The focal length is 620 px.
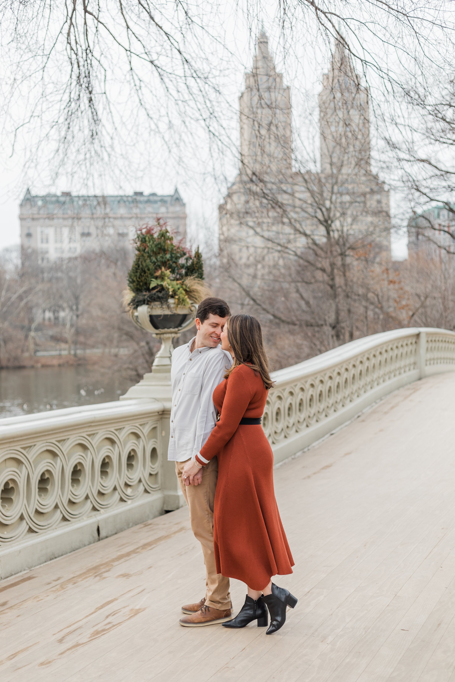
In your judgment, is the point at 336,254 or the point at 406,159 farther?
the point at 336,254

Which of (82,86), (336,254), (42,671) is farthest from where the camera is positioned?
(336,254)

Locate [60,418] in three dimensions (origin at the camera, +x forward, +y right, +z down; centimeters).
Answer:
(430, -116, 54)

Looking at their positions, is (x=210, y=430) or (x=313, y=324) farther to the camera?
(x=313, y=324)

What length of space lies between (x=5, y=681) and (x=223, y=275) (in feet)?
66.1

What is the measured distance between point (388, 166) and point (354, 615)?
8.74 metres

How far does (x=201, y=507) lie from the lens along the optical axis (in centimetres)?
307

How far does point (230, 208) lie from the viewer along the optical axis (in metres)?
6.90

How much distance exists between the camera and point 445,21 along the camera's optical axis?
4125mm

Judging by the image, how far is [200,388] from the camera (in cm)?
317

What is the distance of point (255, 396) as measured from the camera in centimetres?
296

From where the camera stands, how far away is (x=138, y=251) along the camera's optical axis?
6.45 metres

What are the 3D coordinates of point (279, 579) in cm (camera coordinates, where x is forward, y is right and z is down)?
(376, 31, 145)

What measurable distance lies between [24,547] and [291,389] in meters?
4.12

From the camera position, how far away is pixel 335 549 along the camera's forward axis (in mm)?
4254

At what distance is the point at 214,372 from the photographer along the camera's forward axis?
314cm

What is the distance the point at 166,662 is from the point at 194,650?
0.16 m

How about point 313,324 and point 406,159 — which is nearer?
point 406,159

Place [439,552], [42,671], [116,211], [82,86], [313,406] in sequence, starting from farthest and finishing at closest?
[313,406] > [116,211] > [82,86] > [439,552] > [42,671]

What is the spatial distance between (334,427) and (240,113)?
499 centimetres

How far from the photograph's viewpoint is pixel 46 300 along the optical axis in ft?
182

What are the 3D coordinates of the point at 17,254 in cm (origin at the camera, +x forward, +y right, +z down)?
(7006, -2372, -977)

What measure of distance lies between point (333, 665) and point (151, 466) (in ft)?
9.55
